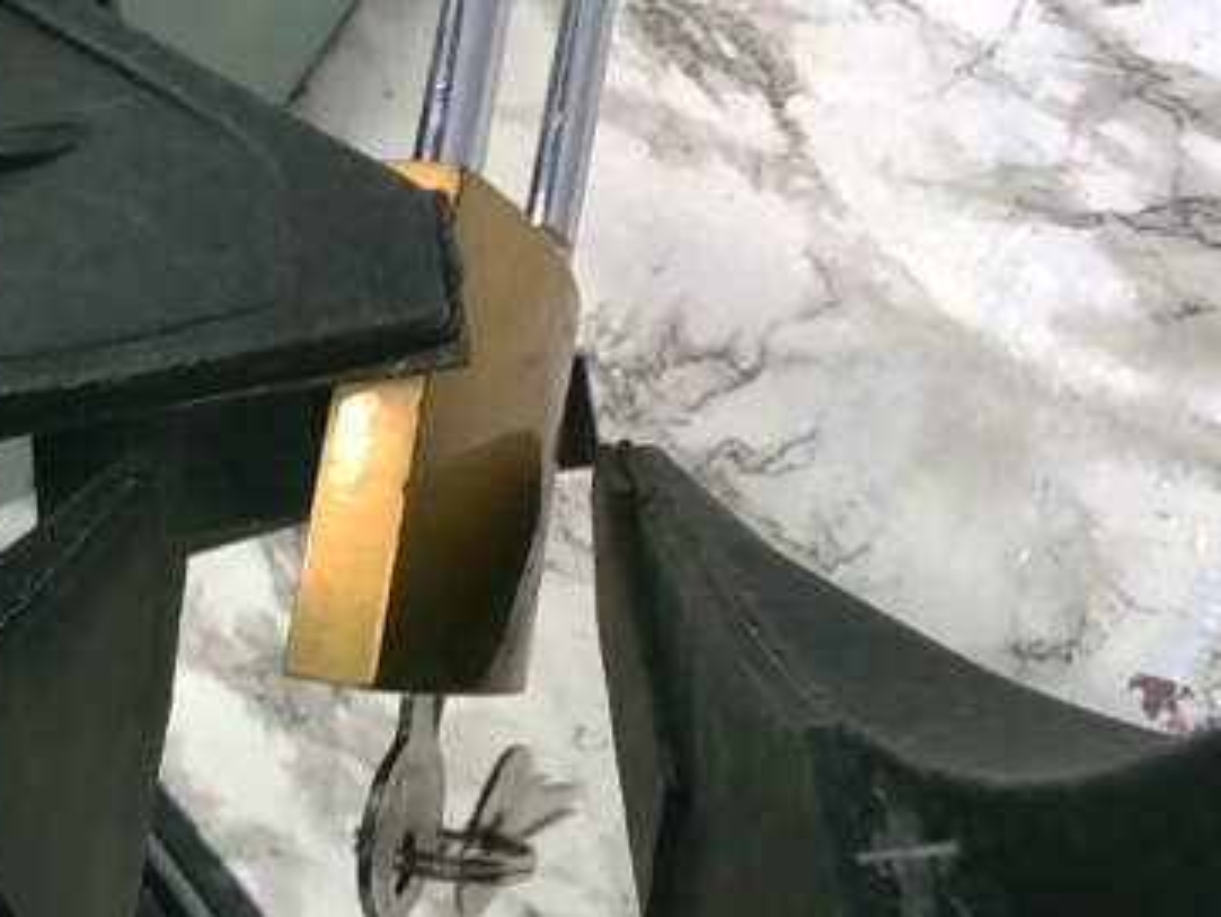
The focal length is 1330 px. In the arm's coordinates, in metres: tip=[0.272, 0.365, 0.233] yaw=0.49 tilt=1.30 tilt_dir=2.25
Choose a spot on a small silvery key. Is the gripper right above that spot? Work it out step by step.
Small silvery key: at (404, 823)
Spot straight below the gripper: (394, 481)
Gap right in the picture ≈ 0.005 m
Gap up in the picture ≈ -0.037 m
Picture right, in the arm's axes = (cos(yaw), sin(yaw)) = (cos(0.49), sin(0.49)) = (0.882, 0.471)
Picture up, in the arm's axes = (-sin(yaw), cos(yaw)) = (-0.471, 0.882)
Move = gap right · picture right + gap up · picture up = 0.005 · (0.882, 0.471) + (-0.037) · (-0.471, 0.882) = (0.022, -0.030) m
New position = tip + move = (0.272, 0.365) + (0.022, -0.030) = (0.294, 0.335) m
Distance to move = √(0.022² + (-0.030)²) = 0.037 m
Lined up (within 0.02 m)? 0.037 ≥ 0.02, so no
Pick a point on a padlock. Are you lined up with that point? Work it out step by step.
Padlock: at (438, 468)
Spot straight below the gripper: (394, 481)
Gap right in the picture ≈ 0.025 m
Gap up in the picture ≈ -0.008 m
Picture right, in the arm's axes = (cos(yaw), sin(yaw)) = (cos(0.49), sin(0.49)) = (0.882, 0.471)
Picture up, in the arm's axes = (-sin(yaw), cos(yaw)) = (-0.471, 0.882)
Move = gap right · picture right + gap up · picture up = 0.025 · (0.882, 0.471) + (-0.008) · (-0.471, 0.882) = (0.026, 0.005) m
New position = tip + move = (0.272, 0.365) + (0.026, 0.005) = (0.298, 0.370) m
Distance to move = √(0.026² + 0.005²) = 0.026 m
Lined up (within 0.02 m)? 0.026 ≥ 0.02, so no
